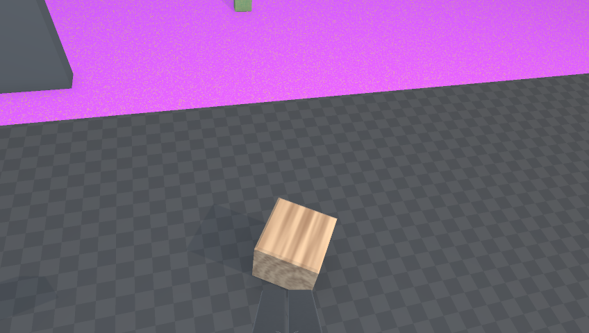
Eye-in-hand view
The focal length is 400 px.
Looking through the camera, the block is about 0.198 m away.
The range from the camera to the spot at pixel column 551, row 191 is 0.285 m.
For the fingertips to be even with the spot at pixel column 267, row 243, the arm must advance 0.081 m.
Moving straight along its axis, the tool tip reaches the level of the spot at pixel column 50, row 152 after 0.150 m.
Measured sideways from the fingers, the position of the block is 0.003 m right.
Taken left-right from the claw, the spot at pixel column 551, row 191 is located 0.188 m right.
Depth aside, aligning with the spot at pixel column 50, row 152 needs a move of 0.151 m left and 0.029 m up.
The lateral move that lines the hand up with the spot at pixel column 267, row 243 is 0.010 m left.
